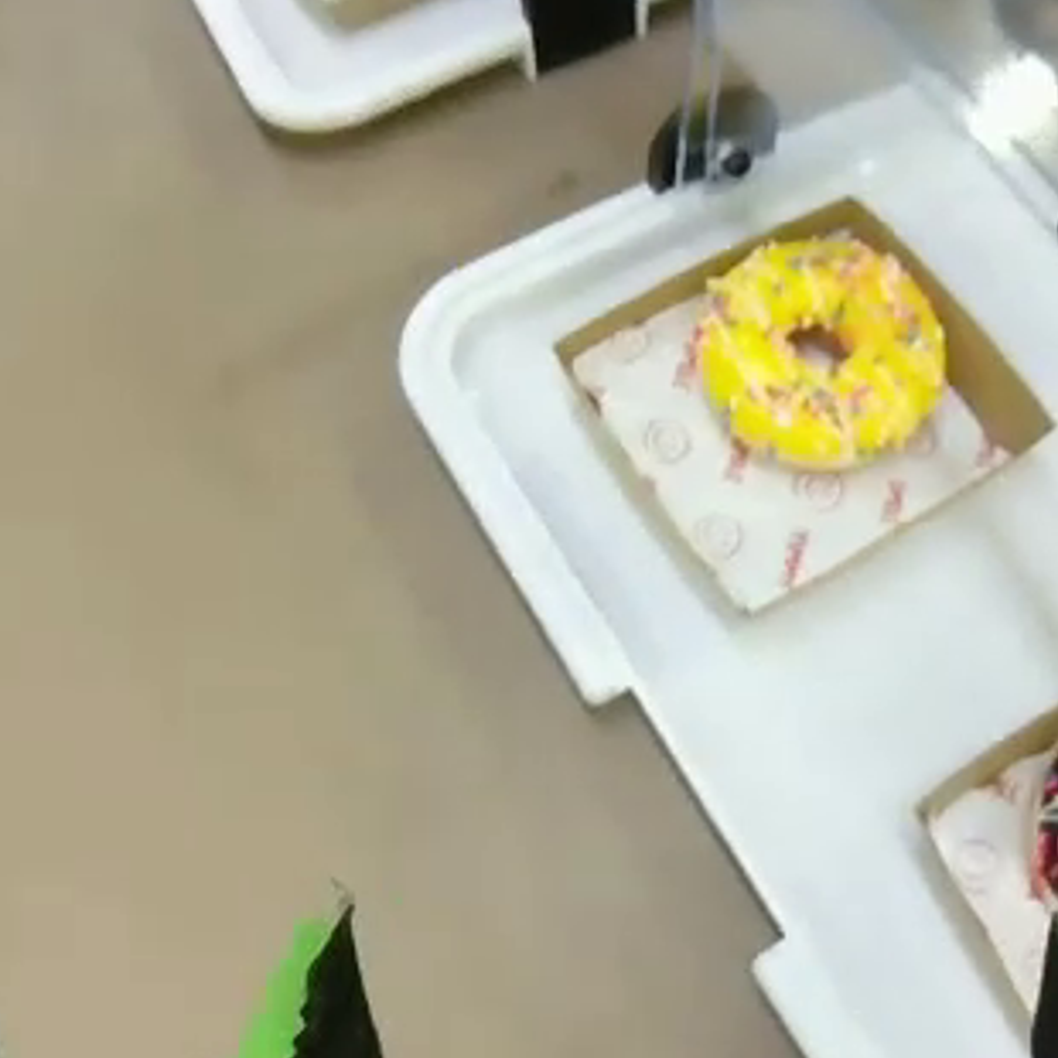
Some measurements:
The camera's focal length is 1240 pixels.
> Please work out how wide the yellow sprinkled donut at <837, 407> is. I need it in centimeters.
About 9.1 cm.
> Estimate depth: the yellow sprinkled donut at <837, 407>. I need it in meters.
I'd estimate 0.442 m.
